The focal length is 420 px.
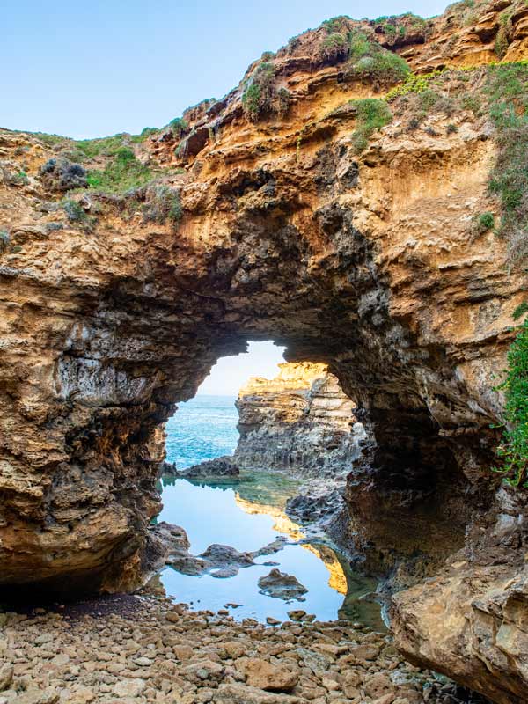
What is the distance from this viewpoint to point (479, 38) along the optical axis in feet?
30.8

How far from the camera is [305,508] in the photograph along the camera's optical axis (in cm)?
2141

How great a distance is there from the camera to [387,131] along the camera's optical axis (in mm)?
8258

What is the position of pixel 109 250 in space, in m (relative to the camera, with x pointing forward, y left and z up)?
(9.75, 3.56, 2.34)

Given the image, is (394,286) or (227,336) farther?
(227,336)

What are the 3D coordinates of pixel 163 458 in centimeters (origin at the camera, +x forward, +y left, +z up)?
(1911, 455, -479)

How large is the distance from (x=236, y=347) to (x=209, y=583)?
7.19 meters

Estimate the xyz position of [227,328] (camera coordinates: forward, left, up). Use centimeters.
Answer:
(1262, 109, 70)

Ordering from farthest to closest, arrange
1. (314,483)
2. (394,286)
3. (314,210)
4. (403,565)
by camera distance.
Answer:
1. (314,483)
2. (403,565)
3. (314,210)
4. (394,286)

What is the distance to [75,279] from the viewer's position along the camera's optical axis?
29.6ft

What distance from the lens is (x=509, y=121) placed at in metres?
7.43

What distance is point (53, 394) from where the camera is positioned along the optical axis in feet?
28.7

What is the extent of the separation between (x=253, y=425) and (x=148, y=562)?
1184 inches

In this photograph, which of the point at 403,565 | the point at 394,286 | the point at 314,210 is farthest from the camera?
the point at 403,565

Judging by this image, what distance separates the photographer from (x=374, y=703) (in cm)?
588

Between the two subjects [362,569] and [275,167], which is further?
[362,569]

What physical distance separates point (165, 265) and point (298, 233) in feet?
10.9

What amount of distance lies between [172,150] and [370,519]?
1359 centimetres

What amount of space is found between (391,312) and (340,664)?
6.22 meters

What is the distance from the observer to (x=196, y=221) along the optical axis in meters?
10.3

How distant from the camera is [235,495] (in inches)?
1064

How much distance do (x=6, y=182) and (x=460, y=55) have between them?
11112 mm

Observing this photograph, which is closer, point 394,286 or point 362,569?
point 394,286
